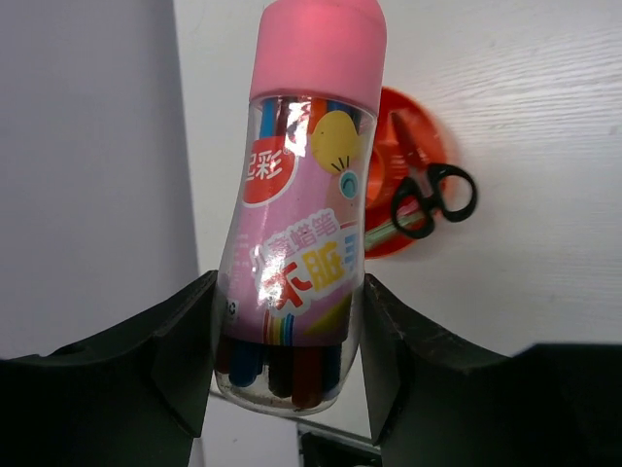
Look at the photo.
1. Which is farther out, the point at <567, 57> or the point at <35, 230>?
point at <35, 230>
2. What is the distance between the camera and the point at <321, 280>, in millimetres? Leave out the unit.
111
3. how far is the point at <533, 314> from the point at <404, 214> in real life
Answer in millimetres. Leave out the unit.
189
